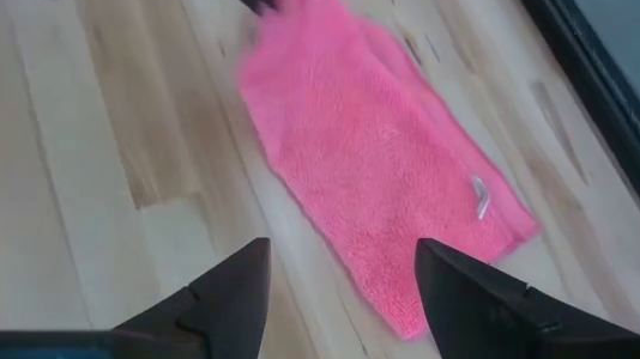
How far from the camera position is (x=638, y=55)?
168.8cm

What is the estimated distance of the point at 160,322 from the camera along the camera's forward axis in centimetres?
5.9

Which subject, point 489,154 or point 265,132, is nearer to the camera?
point 265,132

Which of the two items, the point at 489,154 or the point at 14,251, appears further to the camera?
the point at 489,154

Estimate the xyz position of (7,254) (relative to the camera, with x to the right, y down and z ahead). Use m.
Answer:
(-0.190, 0.046, 0.228)

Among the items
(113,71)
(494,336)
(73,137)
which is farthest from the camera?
(113,71)

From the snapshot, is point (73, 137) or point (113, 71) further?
point (113, 71)

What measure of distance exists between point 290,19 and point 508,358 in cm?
31.5

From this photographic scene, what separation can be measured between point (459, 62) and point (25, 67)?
0.347 metres

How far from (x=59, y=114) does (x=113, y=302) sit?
5.30 inches

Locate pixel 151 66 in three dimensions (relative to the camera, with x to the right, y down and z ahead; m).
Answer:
(-0.127, -0.085, 0.288)

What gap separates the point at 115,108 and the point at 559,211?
0.359m

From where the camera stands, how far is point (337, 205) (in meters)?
0.286

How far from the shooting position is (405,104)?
0.328 meters

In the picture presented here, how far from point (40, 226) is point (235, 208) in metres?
0.122

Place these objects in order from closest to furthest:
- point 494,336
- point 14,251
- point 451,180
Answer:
point 494,336 < point 14,251 < point 451,180

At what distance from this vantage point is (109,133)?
265 millimetres

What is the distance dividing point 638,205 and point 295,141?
311 millimetres

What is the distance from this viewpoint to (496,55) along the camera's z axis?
370 millimetres

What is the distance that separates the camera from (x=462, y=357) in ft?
0.269

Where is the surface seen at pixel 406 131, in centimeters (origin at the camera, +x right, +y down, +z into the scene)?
(7.0, -3.9, 32.0)

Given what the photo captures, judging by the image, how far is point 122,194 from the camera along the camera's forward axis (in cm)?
25.4

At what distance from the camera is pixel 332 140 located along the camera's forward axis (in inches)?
11.89
